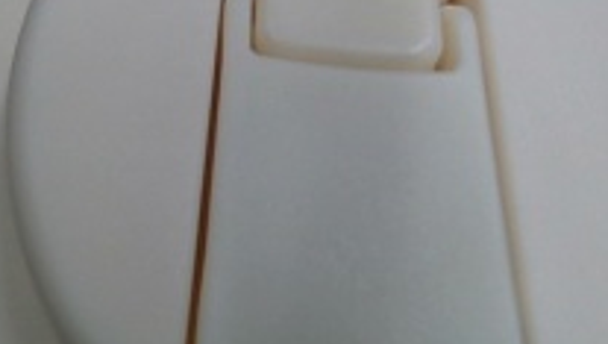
What's the camera depth reading for the point at x=271, y=39?
0.060 metres.
What's the camera depth reading for the point at x=468, y=122?
0.059 metres.
What's the camera depth reading for the point at x=474, y=230?
0.055 metres.
What's the camera depth reading for the point at x=547, y=1?
0.068 metres.
What's the camera depth reading for the point at x=298, y=54?
0.060 metres.
